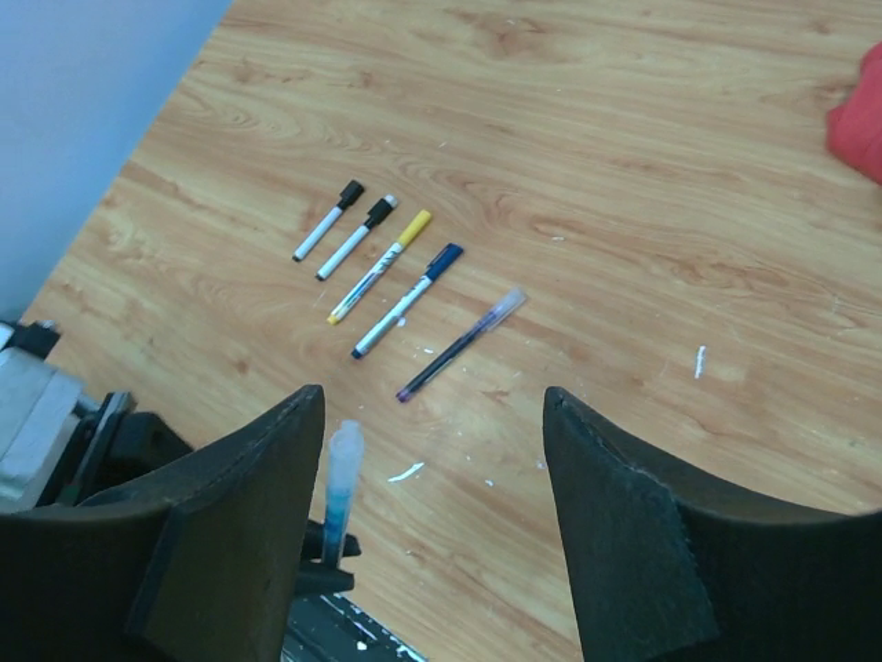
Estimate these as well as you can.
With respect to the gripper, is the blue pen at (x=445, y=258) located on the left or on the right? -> Right.
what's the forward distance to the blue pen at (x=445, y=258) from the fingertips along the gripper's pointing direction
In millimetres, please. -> About 285 millimetres.
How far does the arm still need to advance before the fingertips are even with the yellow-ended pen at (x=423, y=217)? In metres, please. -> About 0.33 metres.
